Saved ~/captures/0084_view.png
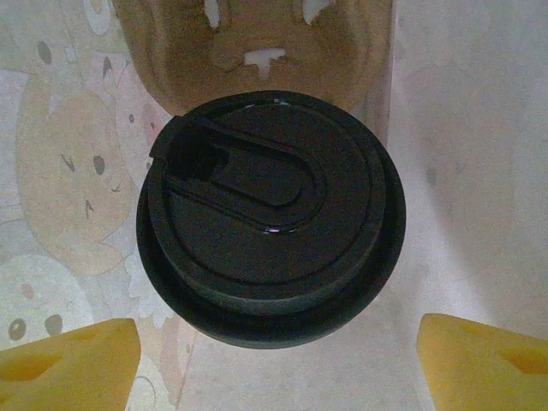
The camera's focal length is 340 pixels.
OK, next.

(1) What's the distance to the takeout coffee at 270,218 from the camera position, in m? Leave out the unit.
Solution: 0.099
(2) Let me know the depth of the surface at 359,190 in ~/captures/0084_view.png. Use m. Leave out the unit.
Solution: 0.100
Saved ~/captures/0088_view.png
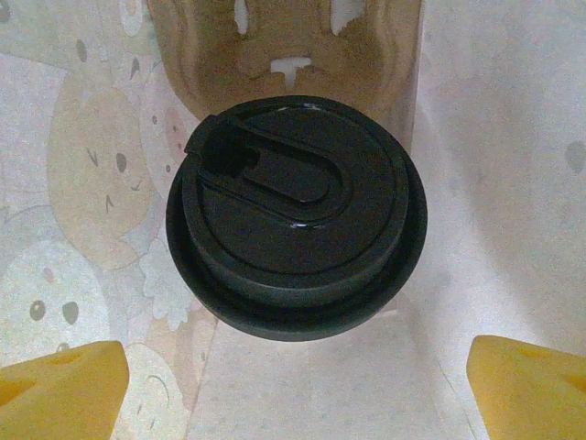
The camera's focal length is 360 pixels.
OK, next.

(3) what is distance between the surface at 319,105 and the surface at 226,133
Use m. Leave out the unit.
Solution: 0.036
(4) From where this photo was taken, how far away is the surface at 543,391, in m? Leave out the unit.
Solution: 0.067
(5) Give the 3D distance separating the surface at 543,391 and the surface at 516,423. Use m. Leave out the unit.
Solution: 0.014
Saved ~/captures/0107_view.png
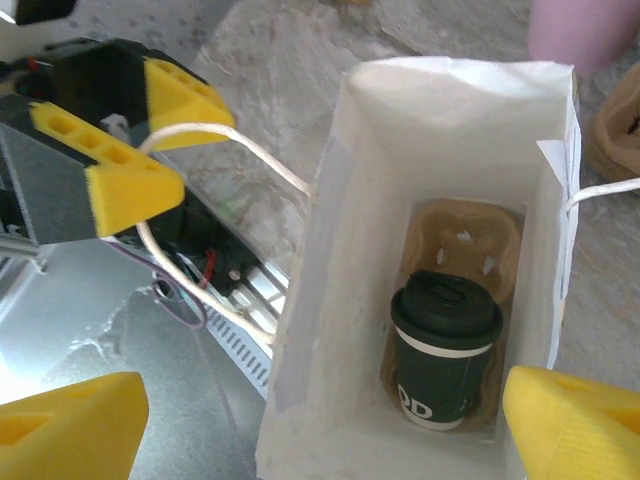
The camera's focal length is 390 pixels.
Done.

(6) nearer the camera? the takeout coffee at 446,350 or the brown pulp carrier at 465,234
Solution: takeout coffee
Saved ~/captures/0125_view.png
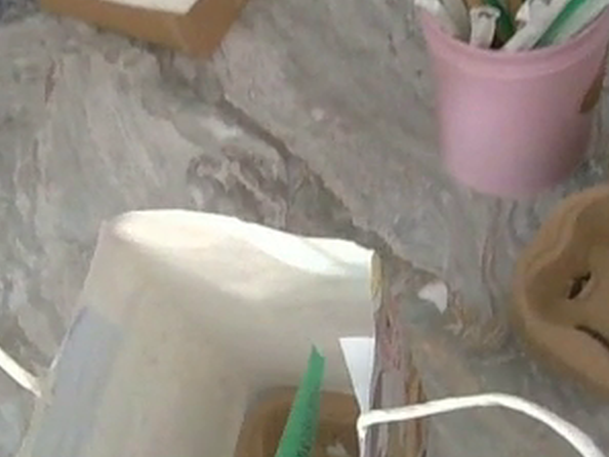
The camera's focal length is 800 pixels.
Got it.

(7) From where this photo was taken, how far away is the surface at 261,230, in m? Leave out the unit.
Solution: 0.294
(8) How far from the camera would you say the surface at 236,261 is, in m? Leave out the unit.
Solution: 0.313
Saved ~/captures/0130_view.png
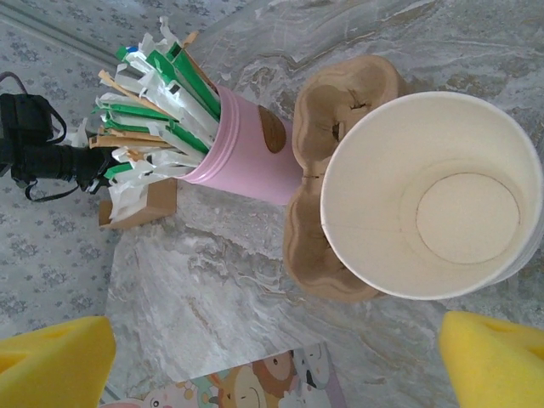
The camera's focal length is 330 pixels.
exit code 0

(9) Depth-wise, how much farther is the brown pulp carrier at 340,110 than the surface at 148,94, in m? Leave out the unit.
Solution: 0.080
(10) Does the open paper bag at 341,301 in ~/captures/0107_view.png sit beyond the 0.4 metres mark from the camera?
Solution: no
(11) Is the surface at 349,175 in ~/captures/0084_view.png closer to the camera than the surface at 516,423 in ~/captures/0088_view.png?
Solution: no
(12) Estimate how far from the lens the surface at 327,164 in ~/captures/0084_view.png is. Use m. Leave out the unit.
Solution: 0.106
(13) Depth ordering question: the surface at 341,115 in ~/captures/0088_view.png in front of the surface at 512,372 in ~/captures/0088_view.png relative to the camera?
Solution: no
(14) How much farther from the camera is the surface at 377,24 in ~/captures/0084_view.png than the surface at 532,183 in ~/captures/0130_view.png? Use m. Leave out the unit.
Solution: 0.030
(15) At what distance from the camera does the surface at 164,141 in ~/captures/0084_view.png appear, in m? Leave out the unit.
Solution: 0.103
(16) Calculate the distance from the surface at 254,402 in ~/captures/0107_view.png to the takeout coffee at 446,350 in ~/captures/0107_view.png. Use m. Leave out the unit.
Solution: 0.291
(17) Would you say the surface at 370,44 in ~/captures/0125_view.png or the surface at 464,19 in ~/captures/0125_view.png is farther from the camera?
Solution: surface at 370,44 in ~/captures/0125_view.png
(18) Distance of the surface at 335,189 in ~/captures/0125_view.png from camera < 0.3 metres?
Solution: no
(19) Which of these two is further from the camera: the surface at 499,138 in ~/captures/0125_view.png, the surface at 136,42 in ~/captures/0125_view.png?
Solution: surface at 136,42 in ~/captures/0125_view.png
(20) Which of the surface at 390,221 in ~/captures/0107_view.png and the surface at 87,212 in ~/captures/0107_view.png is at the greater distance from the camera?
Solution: surface at 390,221 in ~/captures/0107_view.png
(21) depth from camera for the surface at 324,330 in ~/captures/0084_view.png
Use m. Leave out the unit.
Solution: 0.092
